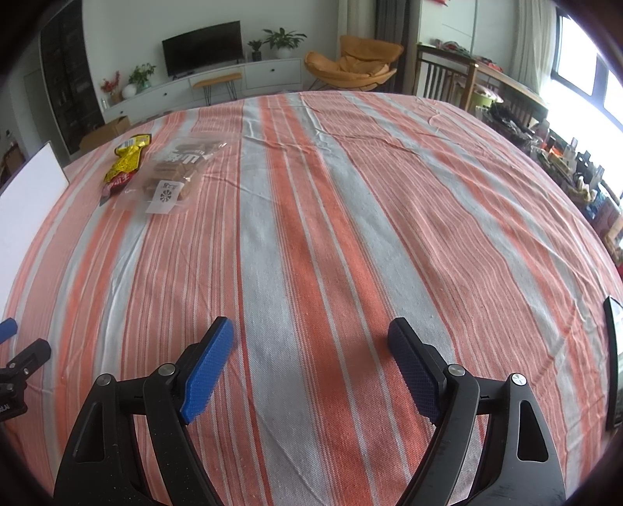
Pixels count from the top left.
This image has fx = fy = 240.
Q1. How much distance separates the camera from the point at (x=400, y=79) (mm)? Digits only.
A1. 1741

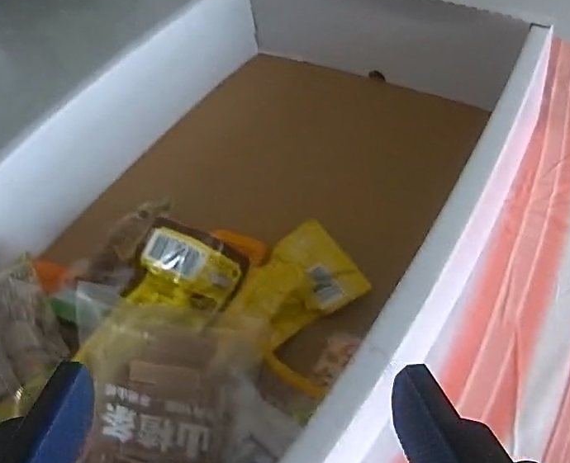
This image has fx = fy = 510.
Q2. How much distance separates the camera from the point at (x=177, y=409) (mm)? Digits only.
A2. 220

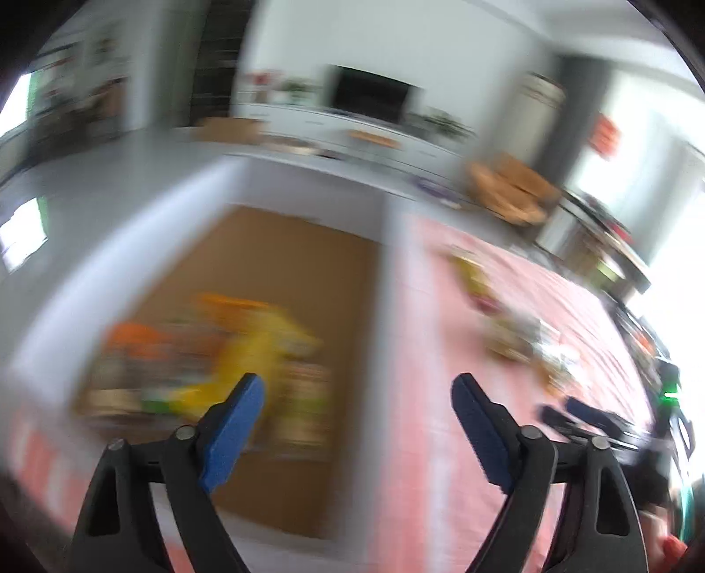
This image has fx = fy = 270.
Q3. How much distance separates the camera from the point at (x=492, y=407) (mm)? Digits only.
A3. 76

